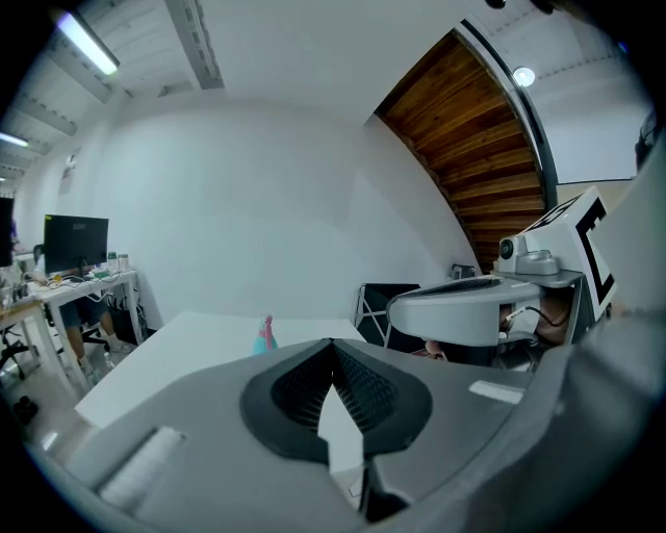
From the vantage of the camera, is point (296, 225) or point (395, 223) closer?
point (296, 225)

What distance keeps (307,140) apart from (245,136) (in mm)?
585

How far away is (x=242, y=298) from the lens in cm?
129.4

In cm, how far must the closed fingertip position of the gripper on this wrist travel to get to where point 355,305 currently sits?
156.3

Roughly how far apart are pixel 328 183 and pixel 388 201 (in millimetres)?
680

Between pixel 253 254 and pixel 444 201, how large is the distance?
245.5 centimetres

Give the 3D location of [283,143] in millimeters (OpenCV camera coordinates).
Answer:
(-461, -1108, 1198)

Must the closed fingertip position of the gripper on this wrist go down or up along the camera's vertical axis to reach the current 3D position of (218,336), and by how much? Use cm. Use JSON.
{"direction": "down", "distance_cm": 22.4}

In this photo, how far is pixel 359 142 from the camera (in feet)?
4.606

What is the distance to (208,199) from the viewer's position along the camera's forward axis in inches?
42.97

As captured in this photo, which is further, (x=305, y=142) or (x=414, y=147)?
(x=414, y=147)

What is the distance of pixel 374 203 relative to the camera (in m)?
1.531

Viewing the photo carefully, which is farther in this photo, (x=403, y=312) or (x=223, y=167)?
(x=223, y=167)

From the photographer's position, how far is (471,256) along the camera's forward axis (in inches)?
86.47

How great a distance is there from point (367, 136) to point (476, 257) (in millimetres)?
2661

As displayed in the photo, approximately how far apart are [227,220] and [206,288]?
652 mm

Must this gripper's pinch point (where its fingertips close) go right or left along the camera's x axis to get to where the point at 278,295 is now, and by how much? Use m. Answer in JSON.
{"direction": "left", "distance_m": 0.515}

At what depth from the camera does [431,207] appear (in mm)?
1774

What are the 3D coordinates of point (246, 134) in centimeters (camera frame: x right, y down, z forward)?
(-80.3, -118.1, 108.5)

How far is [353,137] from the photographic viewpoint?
1378mm

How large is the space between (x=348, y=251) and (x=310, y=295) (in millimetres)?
553

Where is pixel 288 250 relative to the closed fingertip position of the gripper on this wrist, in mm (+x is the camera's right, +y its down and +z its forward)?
(-404, -169, 1239)

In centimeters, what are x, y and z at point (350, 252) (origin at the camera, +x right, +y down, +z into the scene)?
(16.0, -10.8, 151.6)

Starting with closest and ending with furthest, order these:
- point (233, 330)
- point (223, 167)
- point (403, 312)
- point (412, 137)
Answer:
point (403, 312)
point (233, 330)
point (223, 167)
point (412, 137)

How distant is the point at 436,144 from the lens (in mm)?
1345

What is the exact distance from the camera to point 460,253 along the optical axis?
2065mm

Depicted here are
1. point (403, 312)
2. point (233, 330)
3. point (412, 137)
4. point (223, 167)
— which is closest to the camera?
point (403, 312)
